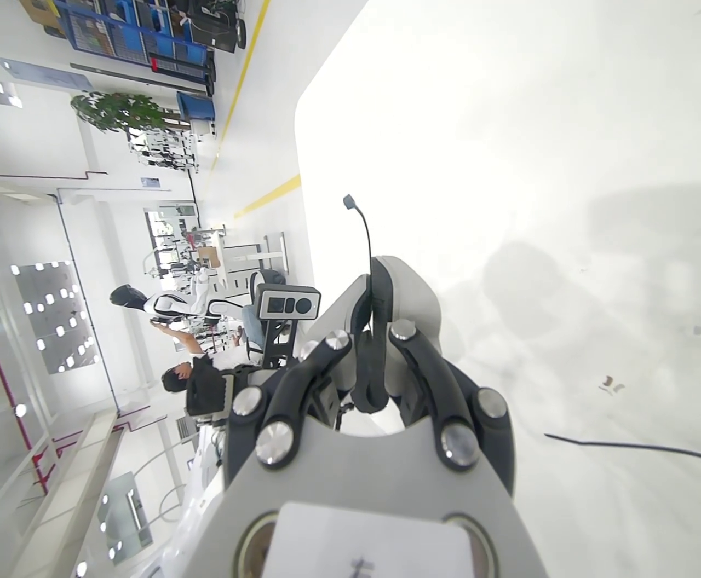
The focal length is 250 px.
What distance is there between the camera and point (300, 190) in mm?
2161

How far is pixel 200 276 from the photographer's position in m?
2.46

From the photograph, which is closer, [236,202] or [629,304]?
[629,304]

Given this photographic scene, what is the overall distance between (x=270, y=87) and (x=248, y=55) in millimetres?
769

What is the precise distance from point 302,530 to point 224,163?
5.44 m

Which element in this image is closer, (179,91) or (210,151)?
(179,91)

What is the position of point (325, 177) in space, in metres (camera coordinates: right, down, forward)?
(-0.082, -0.165, 0.433)

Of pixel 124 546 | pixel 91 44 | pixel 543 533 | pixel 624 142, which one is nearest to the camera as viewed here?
pixel 624 142

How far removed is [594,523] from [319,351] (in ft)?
0.87

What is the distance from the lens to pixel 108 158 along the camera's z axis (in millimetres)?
4711

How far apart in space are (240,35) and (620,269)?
3919mm

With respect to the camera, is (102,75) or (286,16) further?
(102,75)

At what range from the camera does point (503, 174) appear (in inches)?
7.76

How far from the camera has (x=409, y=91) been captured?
25.9 centimetres

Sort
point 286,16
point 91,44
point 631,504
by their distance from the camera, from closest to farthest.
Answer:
point 631,504 → point 286,16 → point 91,44

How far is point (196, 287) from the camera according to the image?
2.45m

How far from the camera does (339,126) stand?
37.5cm

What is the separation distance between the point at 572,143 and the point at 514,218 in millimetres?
57

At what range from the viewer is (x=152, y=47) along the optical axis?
11.462 ft

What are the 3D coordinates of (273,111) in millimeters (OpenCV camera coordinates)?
(-969, -1561, 2390)

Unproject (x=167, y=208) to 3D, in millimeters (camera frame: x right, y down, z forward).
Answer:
(-4432, -1339, 5302)

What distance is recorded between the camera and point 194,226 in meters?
5.51
